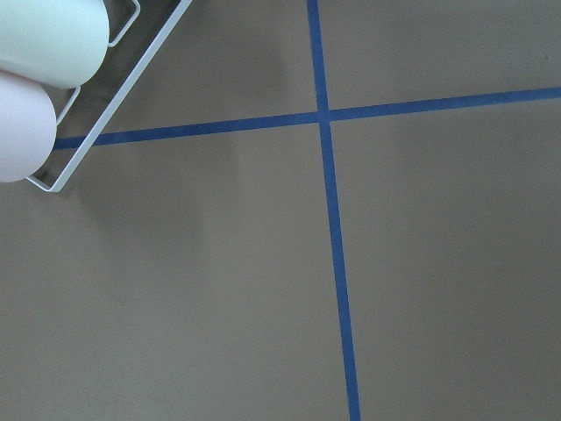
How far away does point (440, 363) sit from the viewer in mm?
368

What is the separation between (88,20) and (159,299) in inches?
9.07

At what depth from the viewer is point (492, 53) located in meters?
0.365

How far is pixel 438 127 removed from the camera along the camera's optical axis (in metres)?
0.366

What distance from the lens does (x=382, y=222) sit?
1.205ft

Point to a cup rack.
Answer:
(107,115)

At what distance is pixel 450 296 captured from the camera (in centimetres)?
36.7

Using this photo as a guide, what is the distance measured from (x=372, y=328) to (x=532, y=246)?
0.531 ft

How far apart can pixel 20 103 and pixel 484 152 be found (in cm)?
36.5

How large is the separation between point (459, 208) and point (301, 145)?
6.01 inches

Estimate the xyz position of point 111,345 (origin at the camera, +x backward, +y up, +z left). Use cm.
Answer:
(-37.2, -12.1, 15.4)

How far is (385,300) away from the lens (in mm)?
368

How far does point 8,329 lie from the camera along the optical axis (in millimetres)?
373

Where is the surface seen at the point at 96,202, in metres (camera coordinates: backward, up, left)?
(-0.371, 0.010, 0.167)

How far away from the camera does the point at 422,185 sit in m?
0.367
